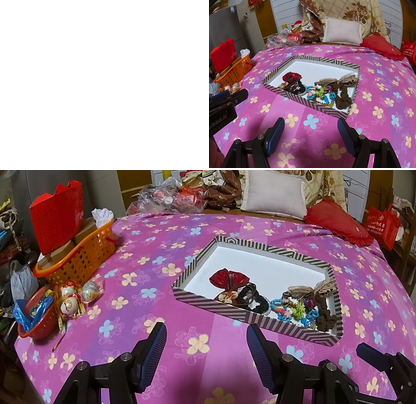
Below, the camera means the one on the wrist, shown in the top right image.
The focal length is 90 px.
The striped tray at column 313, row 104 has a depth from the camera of 0.214 m.
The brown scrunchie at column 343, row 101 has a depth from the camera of 0.219 m.
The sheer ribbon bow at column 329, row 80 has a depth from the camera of 0.264 m.
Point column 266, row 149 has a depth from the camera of 0.055 m.
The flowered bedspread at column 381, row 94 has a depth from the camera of 0.239 m.
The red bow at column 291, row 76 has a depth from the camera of 0.335 m.
